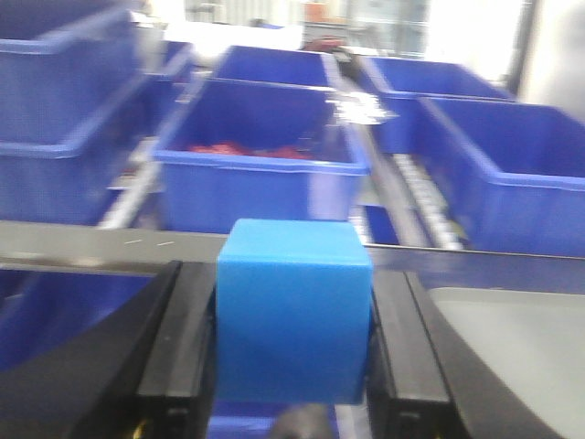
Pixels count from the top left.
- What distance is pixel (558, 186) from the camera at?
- 79.3 centimeters
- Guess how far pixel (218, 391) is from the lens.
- 11.0 centimeters
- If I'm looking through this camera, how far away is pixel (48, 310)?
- 109.5 centimeters
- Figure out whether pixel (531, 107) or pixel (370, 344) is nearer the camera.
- pixel (370, 344)
